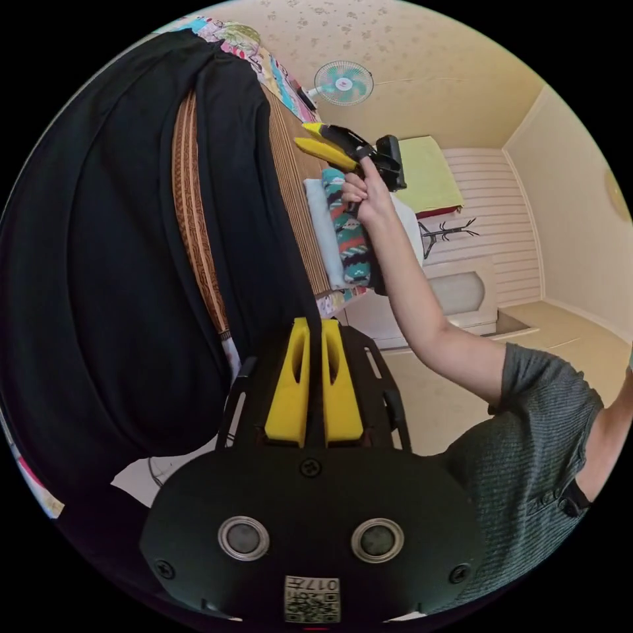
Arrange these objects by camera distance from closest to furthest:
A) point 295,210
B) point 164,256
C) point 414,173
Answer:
1. point 164,256
2. point 295,210
3. point 414,173

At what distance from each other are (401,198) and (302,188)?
215.2cm

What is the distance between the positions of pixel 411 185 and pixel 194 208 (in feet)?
9.134

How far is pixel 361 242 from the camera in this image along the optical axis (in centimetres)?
56.4

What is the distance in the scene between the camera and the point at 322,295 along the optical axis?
59.0cm

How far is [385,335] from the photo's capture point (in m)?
3.047

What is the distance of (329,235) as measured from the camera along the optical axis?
62.0 cm

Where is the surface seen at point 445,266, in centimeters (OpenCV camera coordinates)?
(191.7, -87.5, 237.9)

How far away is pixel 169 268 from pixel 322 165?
107.3 centimetres

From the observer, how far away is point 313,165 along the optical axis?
0.700 metres

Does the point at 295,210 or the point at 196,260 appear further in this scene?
the point at 295,210

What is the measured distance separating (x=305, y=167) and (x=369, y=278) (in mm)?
564

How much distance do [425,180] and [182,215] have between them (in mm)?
2903

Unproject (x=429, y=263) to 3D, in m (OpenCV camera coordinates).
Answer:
(1.668, -0.911, 2.453)

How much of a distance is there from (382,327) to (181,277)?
121.88 inches

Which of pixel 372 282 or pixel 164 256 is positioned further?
pixel 372 282

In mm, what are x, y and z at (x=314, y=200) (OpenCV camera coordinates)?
(-18, -453, 596)

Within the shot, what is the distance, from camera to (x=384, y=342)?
9.864 ft

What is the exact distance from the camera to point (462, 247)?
86.44 inches

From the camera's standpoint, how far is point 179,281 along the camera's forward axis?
16.6 cm

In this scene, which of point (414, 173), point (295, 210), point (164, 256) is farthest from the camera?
point (414, 173)

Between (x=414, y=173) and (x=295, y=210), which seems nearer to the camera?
(x=295, y=210)

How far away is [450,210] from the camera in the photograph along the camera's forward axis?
6.345ft
